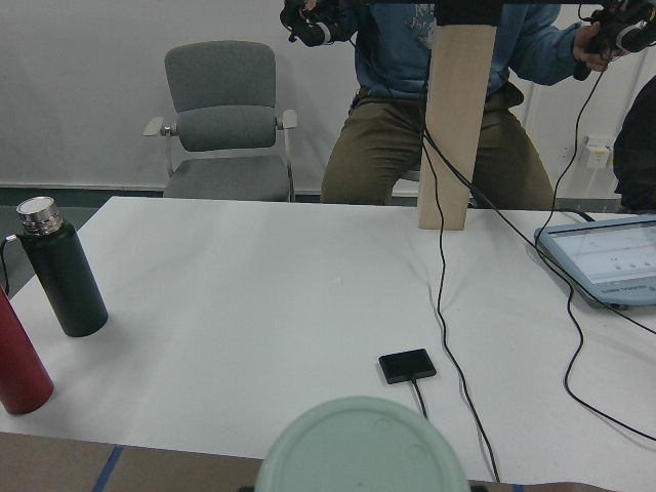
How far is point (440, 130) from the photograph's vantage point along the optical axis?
886 mm

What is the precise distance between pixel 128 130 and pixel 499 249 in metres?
2.013

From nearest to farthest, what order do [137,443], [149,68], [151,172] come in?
[137,443] → [149,68] → [151,172]

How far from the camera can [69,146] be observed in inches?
94.96

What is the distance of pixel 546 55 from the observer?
1.052 meters

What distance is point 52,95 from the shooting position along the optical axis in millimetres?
2256

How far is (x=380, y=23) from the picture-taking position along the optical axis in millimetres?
1152

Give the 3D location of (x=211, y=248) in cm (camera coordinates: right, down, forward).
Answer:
(-23.6, 0.1, 96.5)

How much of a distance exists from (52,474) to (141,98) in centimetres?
208.4

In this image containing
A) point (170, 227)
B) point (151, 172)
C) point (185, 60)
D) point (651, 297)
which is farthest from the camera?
point (151, 172)

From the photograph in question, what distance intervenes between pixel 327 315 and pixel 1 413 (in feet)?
1.589

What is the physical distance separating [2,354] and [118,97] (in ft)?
6.378

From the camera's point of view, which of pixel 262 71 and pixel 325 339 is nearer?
pixel 325 339

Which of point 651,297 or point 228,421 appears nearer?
point 228,421

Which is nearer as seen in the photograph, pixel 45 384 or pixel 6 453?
pixel 6 453

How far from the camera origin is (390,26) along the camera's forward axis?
45.17 inches

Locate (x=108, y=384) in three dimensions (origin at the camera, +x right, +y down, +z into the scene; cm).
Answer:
(-31.9, 19.9, 69.0)

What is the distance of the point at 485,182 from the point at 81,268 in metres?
0.937

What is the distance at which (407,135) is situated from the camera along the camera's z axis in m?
1.224

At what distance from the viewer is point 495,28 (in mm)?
773

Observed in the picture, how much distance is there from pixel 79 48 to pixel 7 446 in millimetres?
2104

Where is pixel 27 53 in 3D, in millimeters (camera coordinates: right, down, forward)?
(-1363, -881, 2143)

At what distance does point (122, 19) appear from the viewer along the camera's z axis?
80.07 inches
